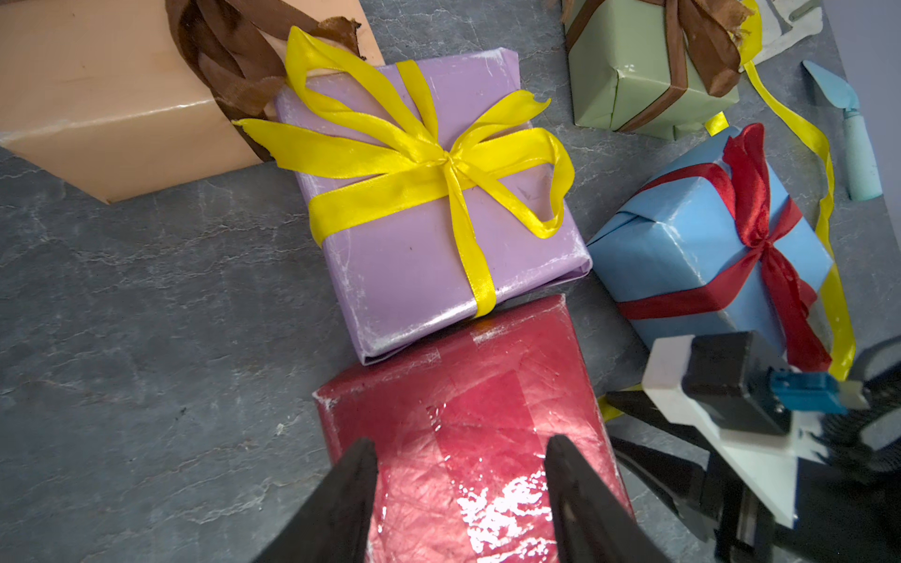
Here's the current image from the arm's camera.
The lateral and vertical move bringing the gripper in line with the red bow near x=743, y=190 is 20.2 centimetres to the right and 3.9 centimetres up.
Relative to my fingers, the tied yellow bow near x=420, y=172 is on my left.
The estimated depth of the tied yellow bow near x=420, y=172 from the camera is 15.7 centimetres.
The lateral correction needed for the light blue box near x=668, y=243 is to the right.
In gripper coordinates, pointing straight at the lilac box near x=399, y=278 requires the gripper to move up.
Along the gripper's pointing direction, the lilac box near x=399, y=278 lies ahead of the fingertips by 7.1 centimetres.
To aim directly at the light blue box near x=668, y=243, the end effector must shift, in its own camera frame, up.
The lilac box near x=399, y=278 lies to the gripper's left.
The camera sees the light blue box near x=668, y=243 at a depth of 20.8 centimetres.
